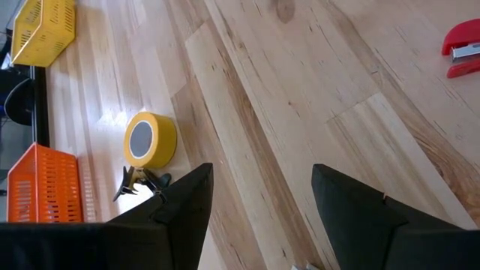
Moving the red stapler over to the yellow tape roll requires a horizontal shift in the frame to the left.
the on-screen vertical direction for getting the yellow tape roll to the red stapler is up
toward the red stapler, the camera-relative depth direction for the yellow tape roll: closer
